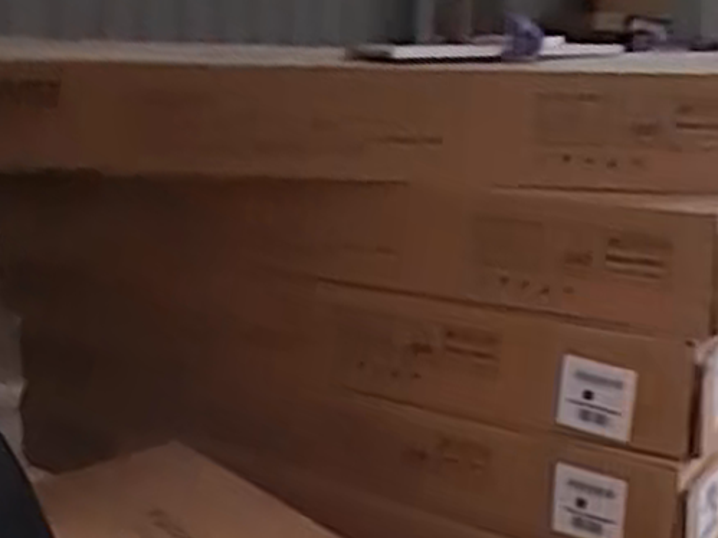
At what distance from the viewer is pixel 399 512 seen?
1670 mm

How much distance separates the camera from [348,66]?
61.13 inches

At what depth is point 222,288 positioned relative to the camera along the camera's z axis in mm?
1785

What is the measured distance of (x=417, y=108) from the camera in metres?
1.518

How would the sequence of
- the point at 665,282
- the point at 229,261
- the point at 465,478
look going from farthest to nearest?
the point at 229,261, the point at 465,478, the point at 665,282

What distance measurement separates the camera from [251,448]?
1807mm

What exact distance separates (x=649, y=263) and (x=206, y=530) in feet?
2.110

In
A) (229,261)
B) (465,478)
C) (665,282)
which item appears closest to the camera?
(665,282)

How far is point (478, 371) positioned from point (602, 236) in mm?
258

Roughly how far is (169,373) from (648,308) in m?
0.810

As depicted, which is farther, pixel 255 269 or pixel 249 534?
pixel 255 269

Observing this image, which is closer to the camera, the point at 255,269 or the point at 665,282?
the point at 665,282

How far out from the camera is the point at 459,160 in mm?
1494

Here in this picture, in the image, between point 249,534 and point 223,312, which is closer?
point 249,534

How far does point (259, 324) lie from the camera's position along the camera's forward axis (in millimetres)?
1763

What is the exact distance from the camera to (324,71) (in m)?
1.553

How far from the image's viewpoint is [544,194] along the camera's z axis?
1.480 m

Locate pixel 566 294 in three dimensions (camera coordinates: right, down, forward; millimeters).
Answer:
(267, 32, 1468)

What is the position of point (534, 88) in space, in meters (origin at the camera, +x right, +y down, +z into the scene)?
(0.231, -0.238, 1.498)

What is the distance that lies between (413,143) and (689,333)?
0.434m

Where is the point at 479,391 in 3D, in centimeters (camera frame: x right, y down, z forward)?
(16.5, 16.8, 155.8)

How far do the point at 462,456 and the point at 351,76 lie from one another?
54.5cm

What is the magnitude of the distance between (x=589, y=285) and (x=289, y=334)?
0.493 m
